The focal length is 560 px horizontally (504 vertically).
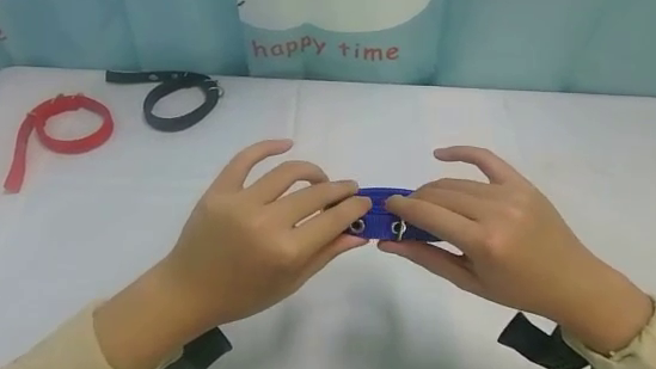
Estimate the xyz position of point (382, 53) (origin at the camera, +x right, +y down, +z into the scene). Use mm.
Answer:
(67, -175, 664)

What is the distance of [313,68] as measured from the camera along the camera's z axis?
0.697 m

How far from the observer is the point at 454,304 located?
1.694 feet

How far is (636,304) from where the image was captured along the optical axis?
1.086ft

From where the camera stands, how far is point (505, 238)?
0.304m

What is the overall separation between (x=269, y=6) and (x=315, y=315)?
35.2cm

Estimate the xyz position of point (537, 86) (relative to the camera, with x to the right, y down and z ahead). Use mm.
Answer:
(264, -138, 709)

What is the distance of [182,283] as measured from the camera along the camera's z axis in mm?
307

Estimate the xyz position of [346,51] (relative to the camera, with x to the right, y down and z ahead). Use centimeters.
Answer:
(2.2, -17.7, 66.2)

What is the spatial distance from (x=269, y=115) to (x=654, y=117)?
17.78 inches

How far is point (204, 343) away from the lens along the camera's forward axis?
1.212 ft

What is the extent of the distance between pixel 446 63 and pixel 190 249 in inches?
19.03

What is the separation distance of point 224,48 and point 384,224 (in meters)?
0.400

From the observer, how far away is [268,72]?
688 millimetres

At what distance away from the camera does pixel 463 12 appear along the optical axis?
612mm

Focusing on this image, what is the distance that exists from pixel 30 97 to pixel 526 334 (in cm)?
57.3

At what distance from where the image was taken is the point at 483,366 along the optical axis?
0.481 metres

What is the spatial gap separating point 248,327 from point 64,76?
16.22 inches
